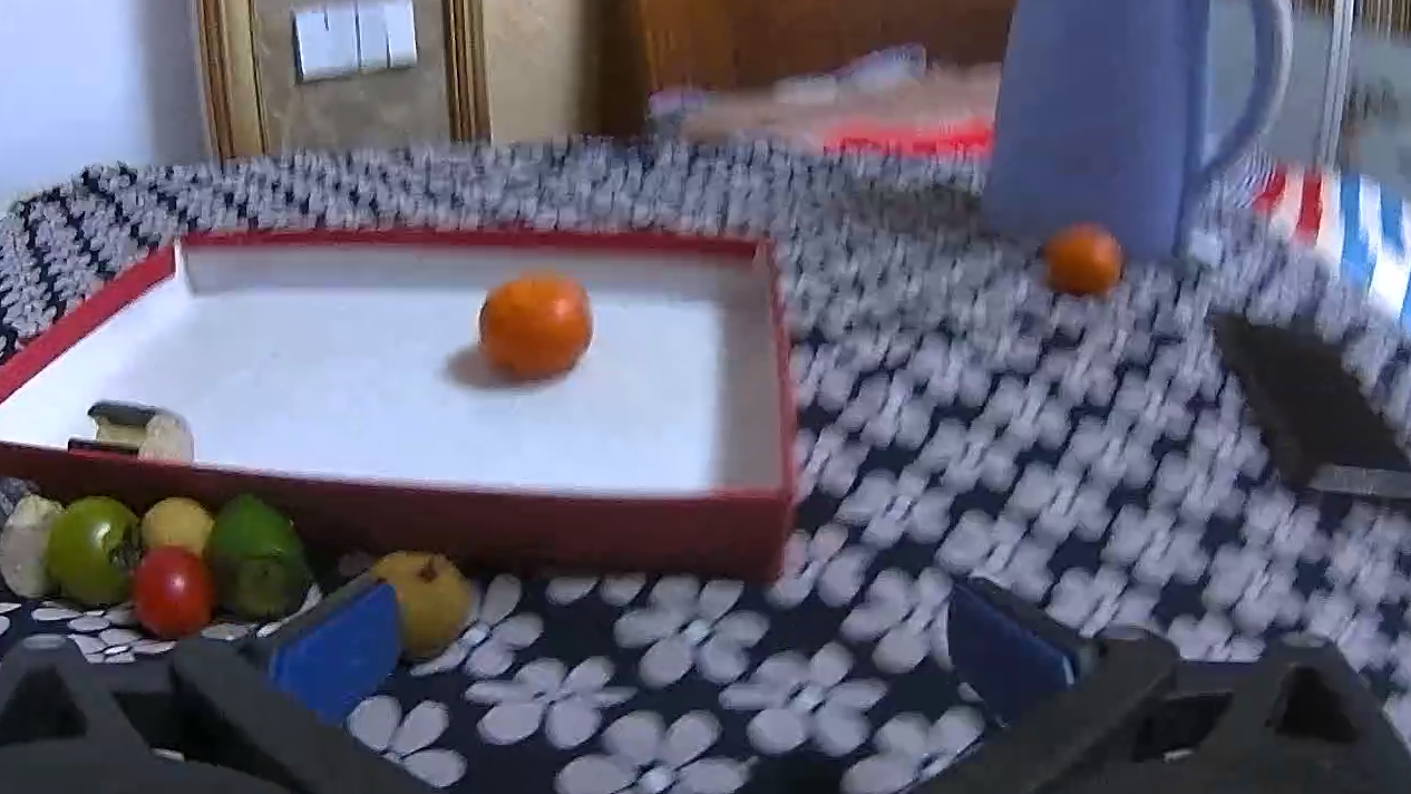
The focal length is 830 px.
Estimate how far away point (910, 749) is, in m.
0.170
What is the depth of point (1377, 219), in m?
1.342
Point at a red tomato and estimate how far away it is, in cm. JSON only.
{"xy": [175, 592], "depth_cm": 19.5}
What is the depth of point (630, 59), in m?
1.261
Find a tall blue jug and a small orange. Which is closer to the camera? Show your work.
Tall blue jug: pixel (1103, 135), depth ≈ 44.9 cm
Small orange: pixel (534, 321), depth ≈ 31.3 cm
Depths: 31.3 < 44.9
Closer: small orange
